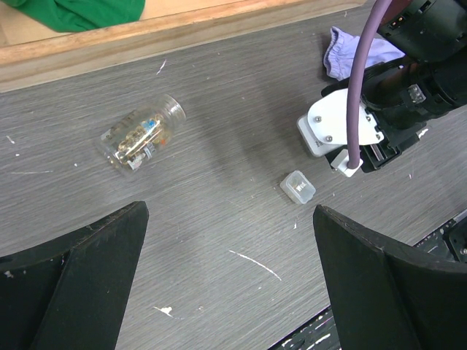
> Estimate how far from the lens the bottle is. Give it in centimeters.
28.6 centimeters
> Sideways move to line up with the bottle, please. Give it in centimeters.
left: 10.3 centimeters
